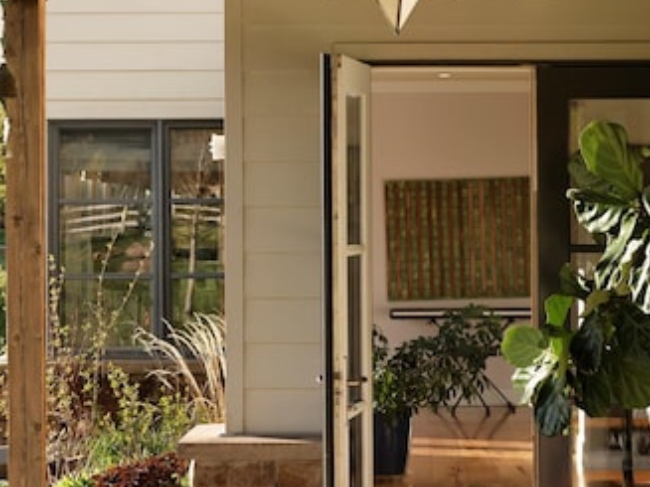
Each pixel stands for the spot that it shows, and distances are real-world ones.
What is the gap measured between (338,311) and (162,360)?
4179mm

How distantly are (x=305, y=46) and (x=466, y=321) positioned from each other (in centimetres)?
534

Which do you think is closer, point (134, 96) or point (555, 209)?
point (555, 209)

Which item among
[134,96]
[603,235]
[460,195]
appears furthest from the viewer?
[460,195]

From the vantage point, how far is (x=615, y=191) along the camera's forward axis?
599 centimetres

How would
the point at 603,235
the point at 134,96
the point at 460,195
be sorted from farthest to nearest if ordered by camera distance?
the point at 460,195
the point at 134,96
the point at 603,235

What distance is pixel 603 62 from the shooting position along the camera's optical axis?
689cm

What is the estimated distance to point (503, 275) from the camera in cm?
1351

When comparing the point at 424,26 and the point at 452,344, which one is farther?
the point at 452,344

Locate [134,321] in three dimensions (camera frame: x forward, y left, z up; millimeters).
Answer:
(10768, 1184, -481)

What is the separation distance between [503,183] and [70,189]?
396cm

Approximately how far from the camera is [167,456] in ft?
26.7

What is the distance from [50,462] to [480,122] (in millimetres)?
4997

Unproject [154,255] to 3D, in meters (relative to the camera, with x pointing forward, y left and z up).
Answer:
(10.79, 1.06, -0.07)

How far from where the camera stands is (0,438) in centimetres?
1098

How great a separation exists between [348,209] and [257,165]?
0.50m

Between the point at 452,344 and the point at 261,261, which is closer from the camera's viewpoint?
the point at 261,261

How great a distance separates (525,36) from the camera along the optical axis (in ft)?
22.6

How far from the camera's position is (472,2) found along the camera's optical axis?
6.90 m

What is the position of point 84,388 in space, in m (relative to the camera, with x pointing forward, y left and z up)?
(9.81, 1.36, -0.82)

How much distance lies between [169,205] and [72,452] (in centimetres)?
190

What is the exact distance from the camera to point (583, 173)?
20.2 ft

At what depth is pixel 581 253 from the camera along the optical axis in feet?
22.7
